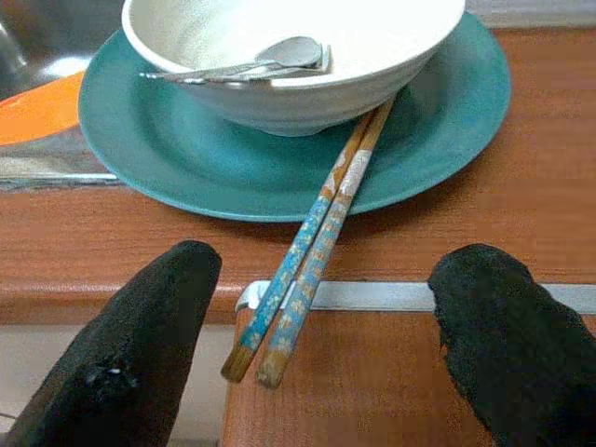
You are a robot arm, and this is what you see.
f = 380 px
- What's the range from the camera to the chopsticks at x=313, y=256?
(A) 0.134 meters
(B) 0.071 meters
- A
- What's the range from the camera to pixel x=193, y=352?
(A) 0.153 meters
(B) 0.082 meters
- B
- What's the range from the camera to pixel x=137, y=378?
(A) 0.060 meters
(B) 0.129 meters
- A
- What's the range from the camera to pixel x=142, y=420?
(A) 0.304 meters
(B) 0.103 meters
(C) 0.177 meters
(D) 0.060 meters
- D
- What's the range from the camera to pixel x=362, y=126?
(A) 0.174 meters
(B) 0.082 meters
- A
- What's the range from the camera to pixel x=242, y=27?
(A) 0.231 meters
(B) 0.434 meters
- A
